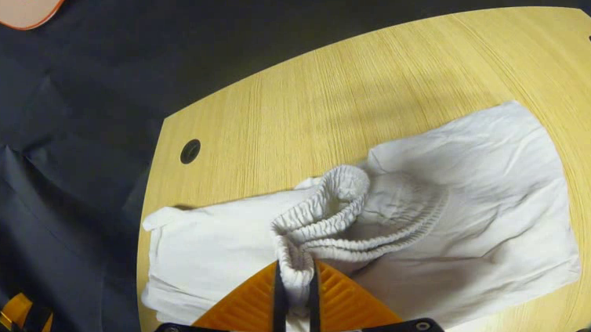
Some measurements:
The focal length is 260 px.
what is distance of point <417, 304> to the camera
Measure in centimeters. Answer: Roughly 15.7 cm from the viewpoint.
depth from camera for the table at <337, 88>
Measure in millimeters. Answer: Around 343 mm.
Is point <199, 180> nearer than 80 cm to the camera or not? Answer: Yes.
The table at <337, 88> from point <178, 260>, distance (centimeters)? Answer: My estimate is 36.9 cm.
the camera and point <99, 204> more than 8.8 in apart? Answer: Yes.
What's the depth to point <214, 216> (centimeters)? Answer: 31.8 cm or so.
